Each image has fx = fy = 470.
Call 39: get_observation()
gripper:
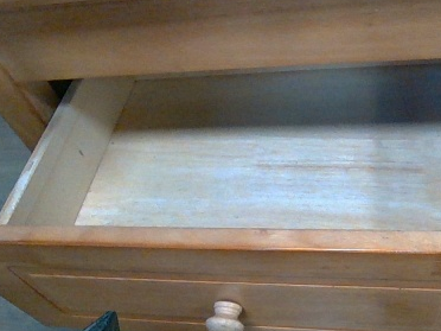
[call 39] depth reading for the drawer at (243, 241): 24.2 cm.
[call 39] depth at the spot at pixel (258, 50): 32.6 cm.
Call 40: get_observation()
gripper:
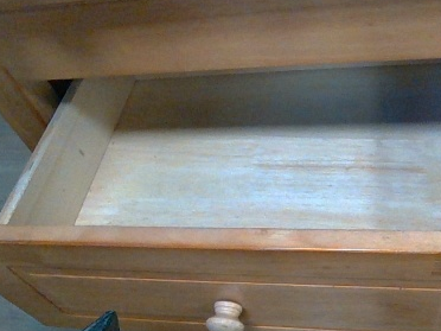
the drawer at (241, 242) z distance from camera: 24.2 cm.
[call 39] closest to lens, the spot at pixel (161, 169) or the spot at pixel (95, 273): The spot at pixel (95, 273).
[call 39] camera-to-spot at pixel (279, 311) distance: 29.4 cm.
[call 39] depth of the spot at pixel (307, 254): 23.3 cm.
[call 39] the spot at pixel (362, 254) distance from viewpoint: 22.4 cm.
